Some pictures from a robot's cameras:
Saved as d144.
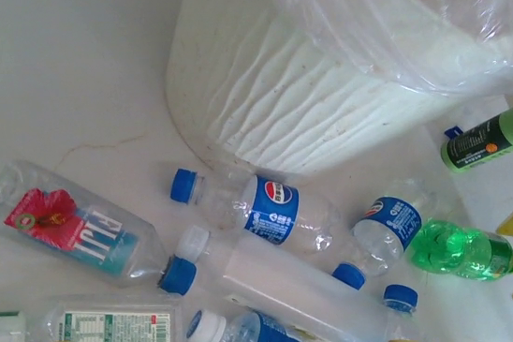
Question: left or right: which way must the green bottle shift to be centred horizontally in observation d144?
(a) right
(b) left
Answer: (b)

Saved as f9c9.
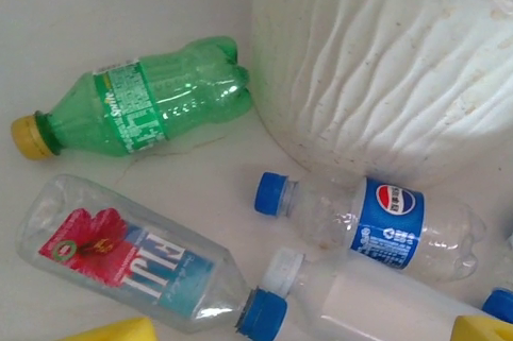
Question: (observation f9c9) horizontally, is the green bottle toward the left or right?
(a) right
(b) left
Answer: (b)

